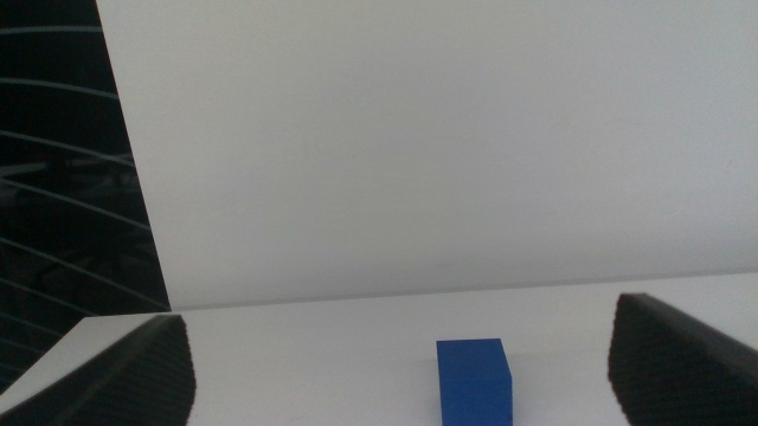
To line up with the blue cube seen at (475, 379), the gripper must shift right.
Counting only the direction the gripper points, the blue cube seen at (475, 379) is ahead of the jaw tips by 7.8in.
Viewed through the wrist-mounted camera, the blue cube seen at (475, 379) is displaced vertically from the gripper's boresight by 6.4in down.
